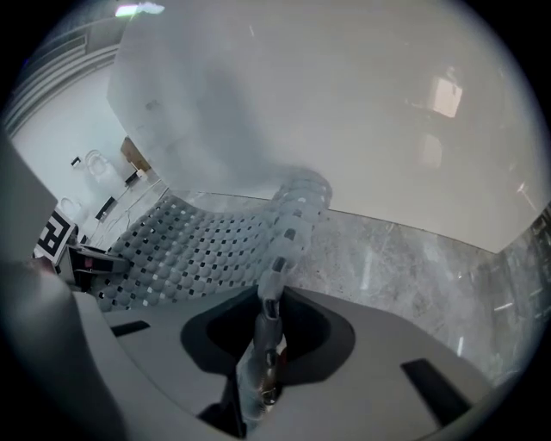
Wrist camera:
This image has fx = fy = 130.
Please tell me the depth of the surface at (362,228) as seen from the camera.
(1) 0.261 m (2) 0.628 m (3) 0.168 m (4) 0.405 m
(1) 0.261 m

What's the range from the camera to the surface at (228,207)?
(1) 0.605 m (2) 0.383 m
(2) 0.383 m

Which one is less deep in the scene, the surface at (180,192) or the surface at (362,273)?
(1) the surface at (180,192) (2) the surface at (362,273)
(2) the surface at (362,273)

